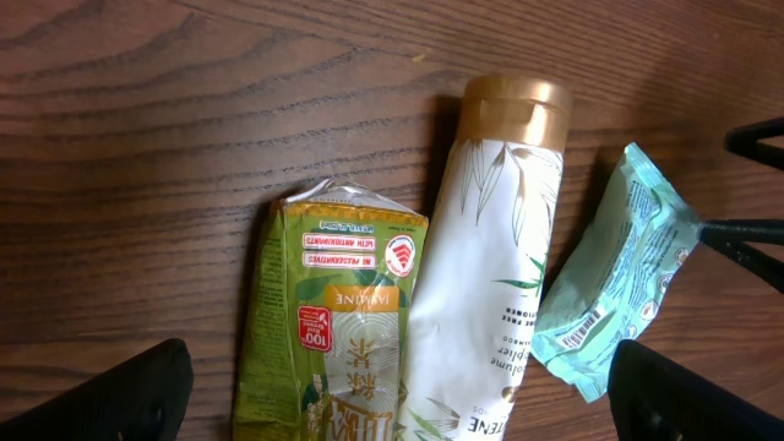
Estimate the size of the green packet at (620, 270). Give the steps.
Real span ≈ 12.5 cm
Opposite edges: (562, 378), (668, 183)
Span in the image = sqrt((668 - 562)^2 + (378 - 183)^2) = 222 px
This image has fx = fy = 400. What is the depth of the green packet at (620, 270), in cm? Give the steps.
Depth = focal length * real span / span in the image = 400 * 12.5 / 222 = 22.5 cm
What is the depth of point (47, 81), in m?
0.13
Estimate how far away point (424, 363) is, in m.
0.17
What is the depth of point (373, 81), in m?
0.18
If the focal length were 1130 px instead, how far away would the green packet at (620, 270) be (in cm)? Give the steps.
Depth = focal length * real span / span in the image = 1130 * 12.5 / 222 = 63.6 cm
